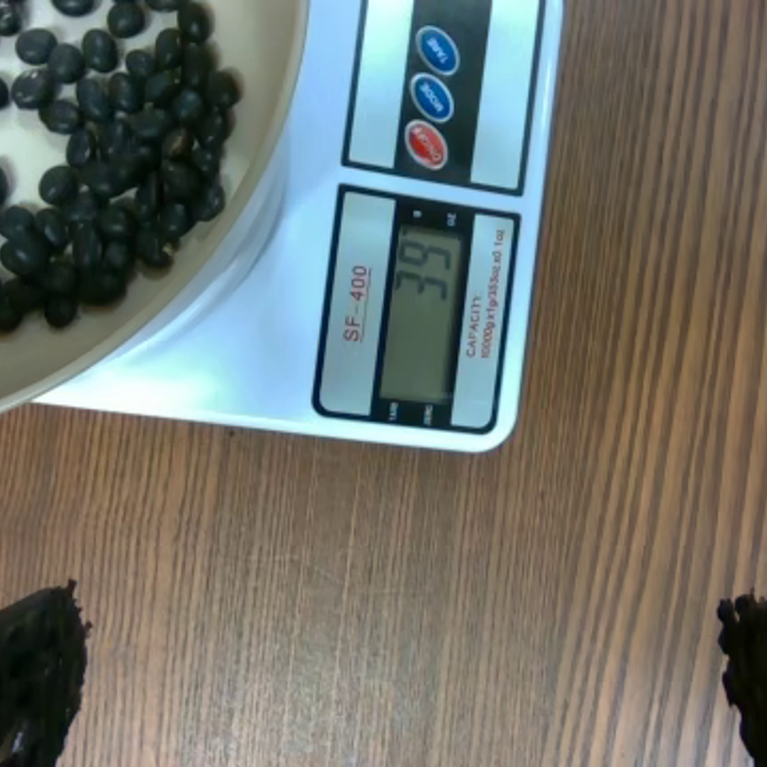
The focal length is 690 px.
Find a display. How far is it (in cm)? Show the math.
Pixel: (427, 284)
Edge pixels: (415, 402), (434, 231)
Apparent size = sqrt((434 - 415)^2 + (402 - 231)^2) = 172 px
True size: about 5.1 cm
Distance = focal length * true size / apparent size = 690 * 5.1 / 172 = 20.5 cm
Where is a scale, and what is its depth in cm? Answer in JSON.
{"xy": [346, 337], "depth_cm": 20.2}
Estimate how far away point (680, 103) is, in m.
0.227
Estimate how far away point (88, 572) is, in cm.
21.8
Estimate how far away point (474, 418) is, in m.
0.208
